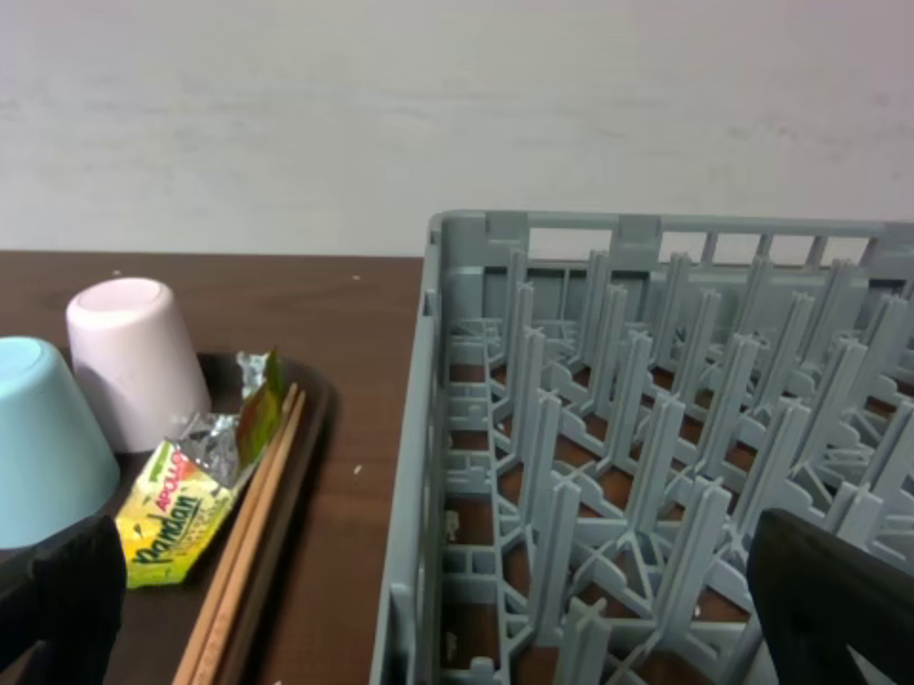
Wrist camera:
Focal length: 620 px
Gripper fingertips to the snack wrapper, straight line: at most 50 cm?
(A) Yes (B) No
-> (A) Yes
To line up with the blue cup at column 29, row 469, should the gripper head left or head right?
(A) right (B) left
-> (B) left
